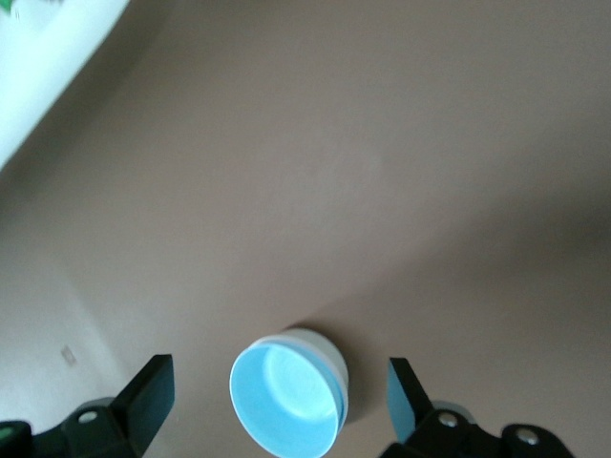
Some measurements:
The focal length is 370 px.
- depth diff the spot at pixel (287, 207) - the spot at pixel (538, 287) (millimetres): 73
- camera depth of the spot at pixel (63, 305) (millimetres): 544
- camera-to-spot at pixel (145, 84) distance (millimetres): 421
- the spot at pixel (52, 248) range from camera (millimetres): 531
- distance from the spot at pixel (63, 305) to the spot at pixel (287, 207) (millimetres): 402
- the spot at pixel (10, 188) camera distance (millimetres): 542
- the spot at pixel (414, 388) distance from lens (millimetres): 122
